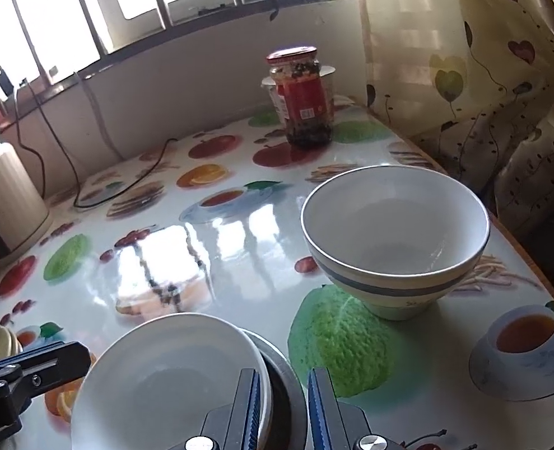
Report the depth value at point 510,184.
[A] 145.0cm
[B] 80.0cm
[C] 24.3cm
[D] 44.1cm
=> [D] 44.1cm
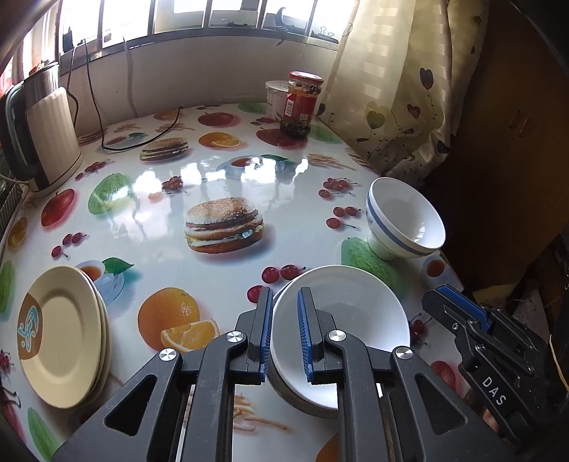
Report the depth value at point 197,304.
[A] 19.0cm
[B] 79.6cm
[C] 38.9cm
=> [A] 19.0cm
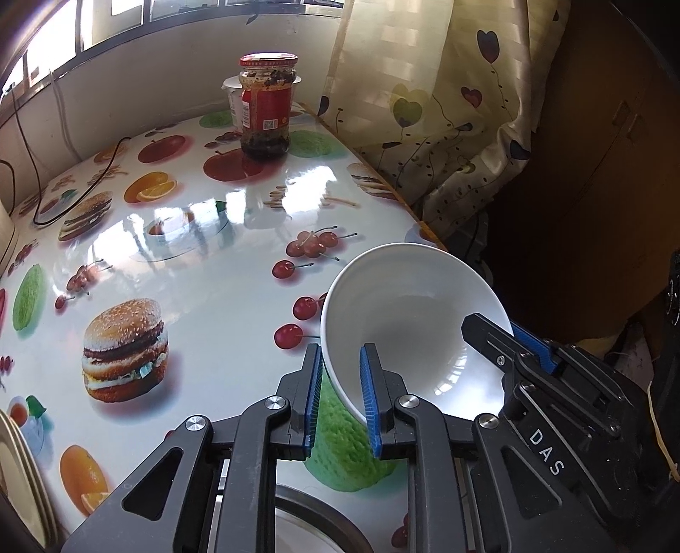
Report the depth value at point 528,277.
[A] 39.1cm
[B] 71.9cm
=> [B] 71.9cm
